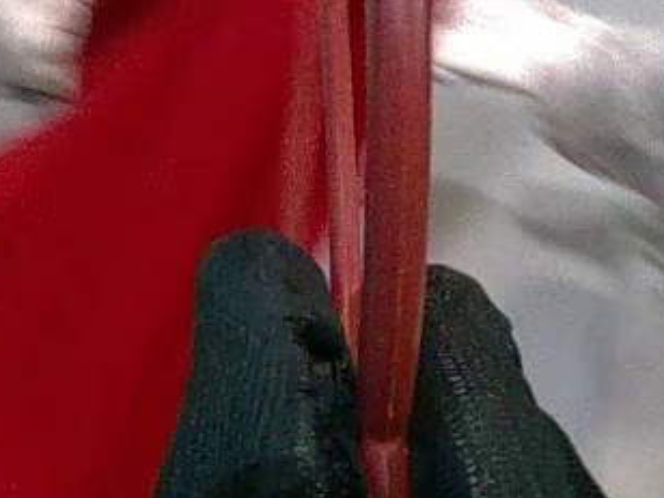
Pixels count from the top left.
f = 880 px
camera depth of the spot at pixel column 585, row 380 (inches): 16.7
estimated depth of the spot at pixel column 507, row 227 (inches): 19.9
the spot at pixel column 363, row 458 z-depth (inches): 2.7
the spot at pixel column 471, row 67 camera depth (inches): 24.7
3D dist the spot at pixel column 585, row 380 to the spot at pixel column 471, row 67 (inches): 11.0
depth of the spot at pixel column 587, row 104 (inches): 15.6
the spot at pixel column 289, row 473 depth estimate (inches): 2.3
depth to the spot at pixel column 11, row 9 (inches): 19.9
